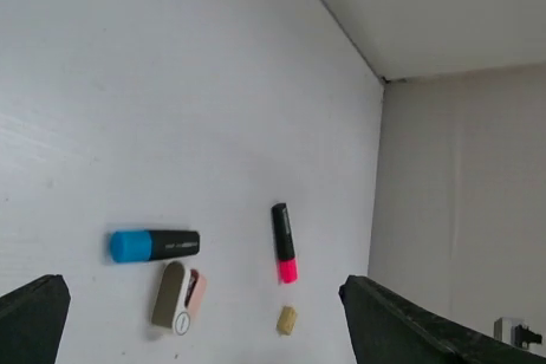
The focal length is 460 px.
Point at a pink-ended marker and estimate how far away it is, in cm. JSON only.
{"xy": [281, 223], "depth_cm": 58.2}
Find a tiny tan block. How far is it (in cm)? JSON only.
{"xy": [286, 320], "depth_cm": 61.6}
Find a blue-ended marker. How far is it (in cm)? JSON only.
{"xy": [129, 245], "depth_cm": 36.4}
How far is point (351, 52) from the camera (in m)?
0.779
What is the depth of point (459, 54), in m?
0.802
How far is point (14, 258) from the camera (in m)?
0.303
